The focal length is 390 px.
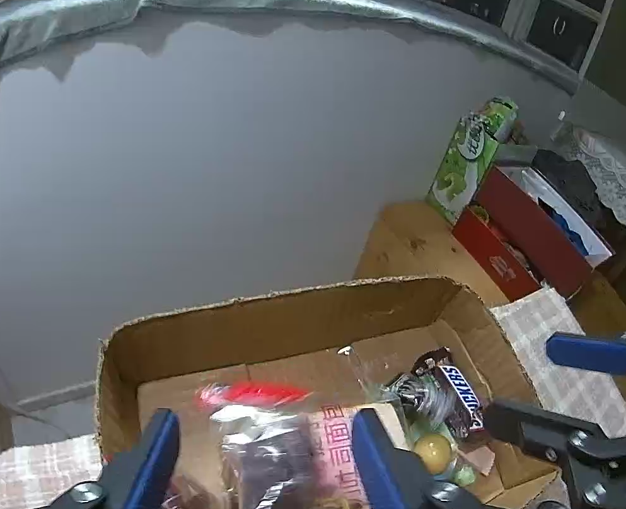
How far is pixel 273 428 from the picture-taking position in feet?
0.591

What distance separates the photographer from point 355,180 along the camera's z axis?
30.42 inches

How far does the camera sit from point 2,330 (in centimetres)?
55.5

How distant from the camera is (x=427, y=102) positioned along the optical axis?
0.710 metres

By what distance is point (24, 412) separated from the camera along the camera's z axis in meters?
0.714

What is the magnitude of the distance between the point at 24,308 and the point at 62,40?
476mm

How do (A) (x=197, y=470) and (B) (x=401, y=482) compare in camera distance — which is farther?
(A) (x=197, y=470)

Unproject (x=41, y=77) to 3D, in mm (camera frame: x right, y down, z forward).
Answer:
(-319, -237, 357)

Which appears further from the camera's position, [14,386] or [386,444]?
[14,386]

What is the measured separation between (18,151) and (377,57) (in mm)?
559

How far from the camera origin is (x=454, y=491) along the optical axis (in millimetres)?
70

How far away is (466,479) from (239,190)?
55.7 centimetres

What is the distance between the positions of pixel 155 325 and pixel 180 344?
0.080 ft

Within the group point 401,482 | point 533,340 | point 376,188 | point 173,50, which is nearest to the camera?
point 401,482

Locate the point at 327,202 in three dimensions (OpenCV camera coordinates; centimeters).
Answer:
(3.0, -10.5, 78.0)

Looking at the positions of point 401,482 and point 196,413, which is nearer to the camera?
point 401,482

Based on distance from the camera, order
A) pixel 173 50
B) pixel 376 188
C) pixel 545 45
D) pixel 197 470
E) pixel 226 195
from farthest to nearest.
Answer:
pixel 545 45 > pixel 376 188 > pixel 226 195 > pixel 173 50 > pixel 197 470

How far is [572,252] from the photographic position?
62.7cm

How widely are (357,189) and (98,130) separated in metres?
0.510

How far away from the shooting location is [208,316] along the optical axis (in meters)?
0.216

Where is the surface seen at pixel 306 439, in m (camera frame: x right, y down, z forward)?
(-0.002, 0.093, 0.181)

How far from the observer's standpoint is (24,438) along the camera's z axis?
678mm

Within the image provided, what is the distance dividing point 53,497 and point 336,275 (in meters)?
0.857
